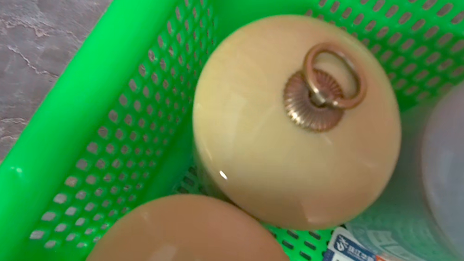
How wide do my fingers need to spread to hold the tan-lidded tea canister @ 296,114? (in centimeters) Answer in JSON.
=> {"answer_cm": 7.7}
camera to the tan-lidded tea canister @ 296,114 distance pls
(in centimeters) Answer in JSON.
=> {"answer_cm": 10.7}
